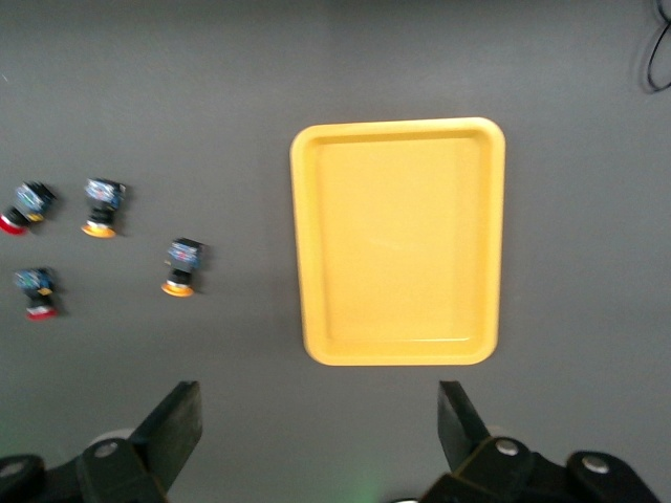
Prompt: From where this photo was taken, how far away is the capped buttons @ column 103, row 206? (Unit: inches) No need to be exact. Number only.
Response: 22

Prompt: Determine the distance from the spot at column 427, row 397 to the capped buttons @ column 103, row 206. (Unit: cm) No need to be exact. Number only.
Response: 55

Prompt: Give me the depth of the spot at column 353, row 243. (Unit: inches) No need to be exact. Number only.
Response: 22

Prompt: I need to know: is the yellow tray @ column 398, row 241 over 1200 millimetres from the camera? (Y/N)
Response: N

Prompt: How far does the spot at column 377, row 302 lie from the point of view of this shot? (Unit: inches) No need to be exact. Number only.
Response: 23

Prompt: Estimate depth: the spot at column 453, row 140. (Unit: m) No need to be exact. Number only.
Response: 0.52

